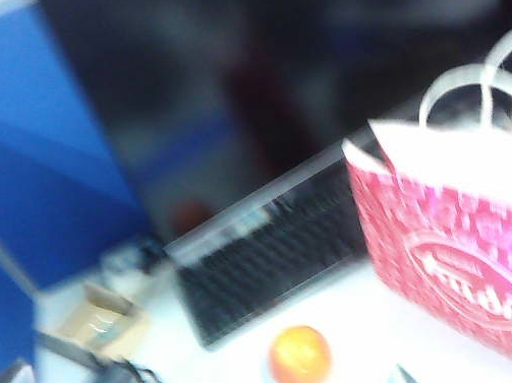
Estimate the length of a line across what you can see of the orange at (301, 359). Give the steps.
Physical span: about 7.0 cm
Edge pixels: (270, 359), (331, 359)
Span in pixels = 331 - 270 = 61 px
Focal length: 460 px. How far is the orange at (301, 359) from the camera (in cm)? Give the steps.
Distance from the camera = focal length * physical span / span in pixels = 460 * 7.0 / 61 = 52.8 cm
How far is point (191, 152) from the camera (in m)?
0.53
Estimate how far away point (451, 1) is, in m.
0.62
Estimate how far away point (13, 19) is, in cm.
57.0
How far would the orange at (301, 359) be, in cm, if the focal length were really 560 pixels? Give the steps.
Distance from the camera = focal length * physical span / span in pixels = 560 * 7.0 / 61 = 64.3 cm
